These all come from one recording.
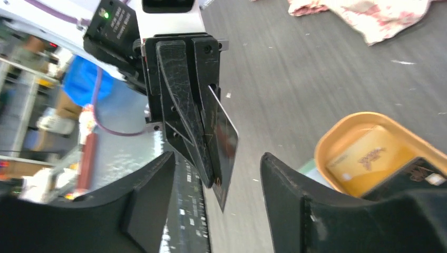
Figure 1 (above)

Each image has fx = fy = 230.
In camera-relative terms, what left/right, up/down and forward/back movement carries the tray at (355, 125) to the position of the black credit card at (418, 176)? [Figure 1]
1.7 in right, 2.3 in down, 1.7 in back
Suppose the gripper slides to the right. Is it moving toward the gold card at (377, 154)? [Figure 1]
yes
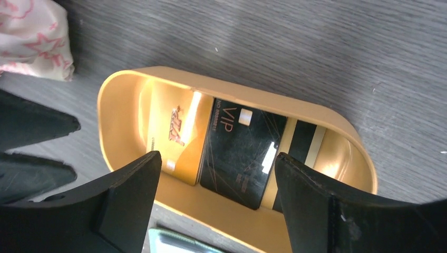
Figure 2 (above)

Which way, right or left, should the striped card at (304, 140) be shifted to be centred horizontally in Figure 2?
left
